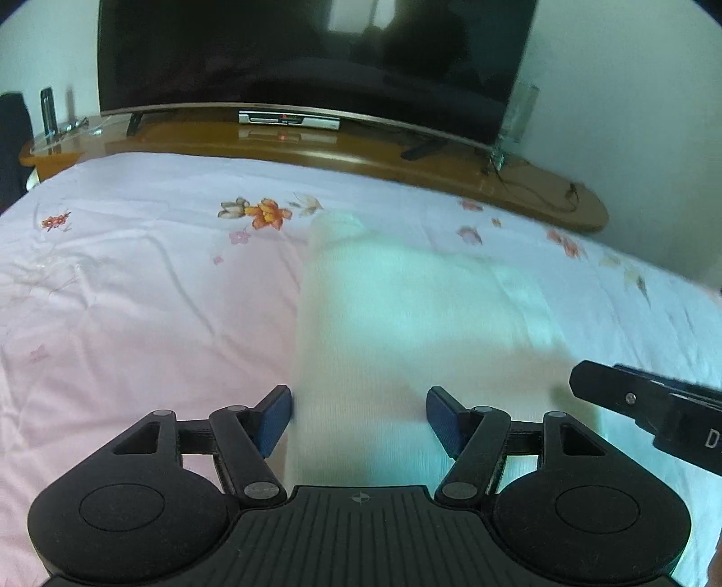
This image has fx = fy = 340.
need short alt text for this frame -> Gripper over pale cloth on a floral sheet
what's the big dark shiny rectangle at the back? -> It's a flat-screen TV.
camera to the pink sheet located at (136, 316) distance pls
Answer in m. Round it. -> ~0.20 m
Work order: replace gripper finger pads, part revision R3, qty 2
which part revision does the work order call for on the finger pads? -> The work order calls for revision R3.
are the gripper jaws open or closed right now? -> Open, with a gap between them
